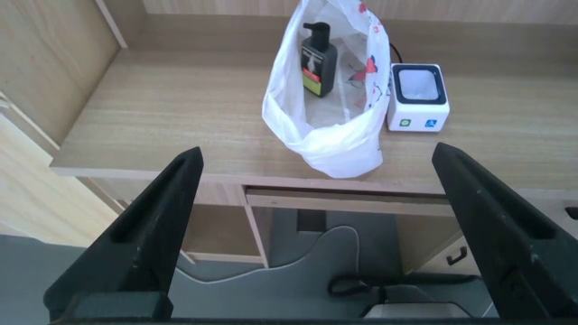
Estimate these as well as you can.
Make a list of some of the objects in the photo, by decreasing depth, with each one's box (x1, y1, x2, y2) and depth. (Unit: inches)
black pump bottle: [301, 23, 338, 98], 20.8 in
white plastic bag: [262, 0, 390, 178], 16.6 in

